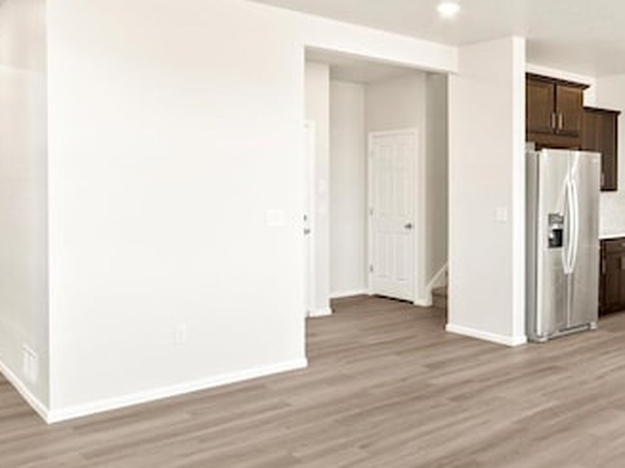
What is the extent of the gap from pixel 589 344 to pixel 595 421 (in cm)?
198

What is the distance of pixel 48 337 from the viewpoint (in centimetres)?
433

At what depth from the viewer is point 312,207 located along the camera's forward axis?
744 cm

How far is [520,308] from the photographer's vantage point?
5753mm

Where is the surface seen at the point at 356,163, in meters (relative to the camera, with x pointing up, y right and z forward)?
(0.94, 0.61, 8.66)

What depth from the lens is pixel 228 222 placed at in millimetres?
4899

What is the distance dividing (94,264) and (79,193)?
0.45 metres

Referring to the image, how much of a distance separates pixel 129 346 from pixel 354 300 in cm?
406

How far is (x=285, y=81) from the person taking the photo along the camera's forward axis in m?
5.06

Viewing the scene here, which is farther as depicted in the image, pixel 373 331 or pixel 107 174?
pixel 373 331

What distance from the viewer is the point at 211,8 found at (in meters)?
4.71

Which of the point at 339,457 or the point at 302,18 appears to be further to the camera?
the point at 302,18

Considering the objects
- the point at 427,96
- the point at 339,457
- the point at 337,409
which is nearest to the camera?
the point at 339,457

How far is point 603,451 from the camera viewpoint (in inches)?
135

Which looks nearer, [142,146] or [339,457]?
[339,457]

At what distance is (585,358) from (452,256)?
5.29ft

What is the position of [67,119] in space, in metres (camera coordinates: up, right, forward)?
(0.71, -1.44, 4.27)

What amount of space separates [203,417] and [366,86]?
545 centimetres

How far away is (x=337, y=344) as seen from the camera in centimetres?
600

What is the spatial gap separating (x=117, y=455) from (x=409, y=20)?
144 inches

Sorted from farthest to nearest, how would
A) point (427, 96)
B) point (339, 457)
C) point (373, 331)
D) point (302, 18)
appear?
point (427, 96) > point (373, 331) > point (302, 18) > point (339, 457)

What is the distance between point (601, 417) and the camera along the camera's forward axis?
391 centimetres

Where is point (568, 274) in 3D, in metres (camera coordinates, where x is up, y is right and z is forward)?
(-0.39, 2.46, 6.01)
